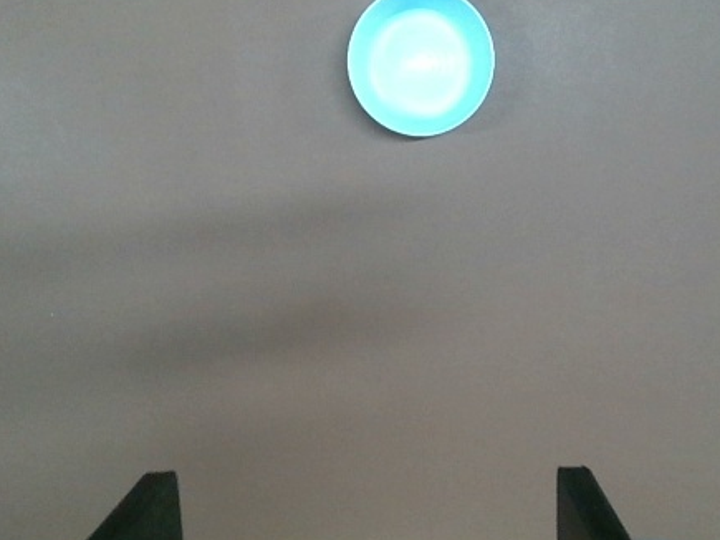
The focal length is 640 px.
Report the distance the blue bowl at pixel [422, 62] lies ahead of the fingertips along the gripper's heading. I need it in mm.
Roughly 410 mm ahead of the tips.
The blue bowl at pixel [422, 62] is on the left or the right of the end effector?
Right!
